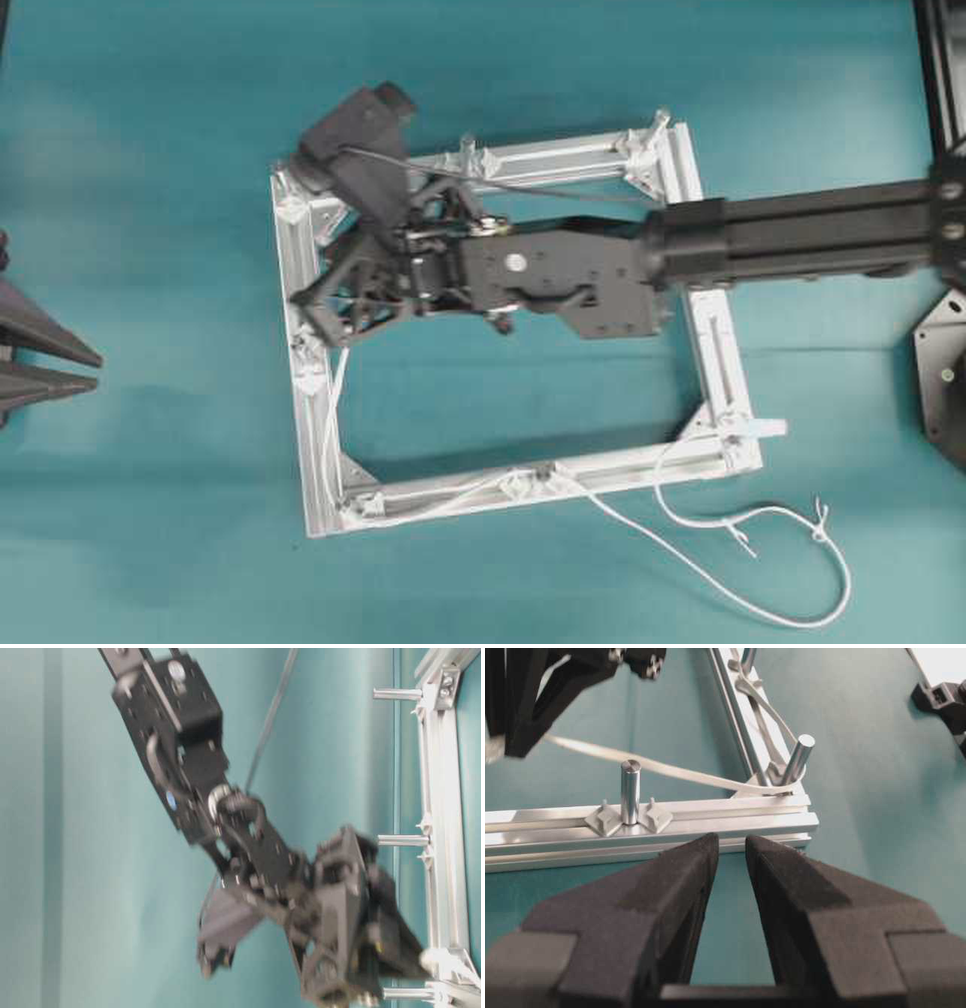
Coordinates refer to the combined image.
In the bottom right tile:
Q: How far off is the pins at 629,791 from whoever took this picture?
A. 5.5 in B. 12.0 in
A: B. 12.0 in
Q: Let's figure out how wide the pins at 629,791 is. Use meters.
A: 0.012 m
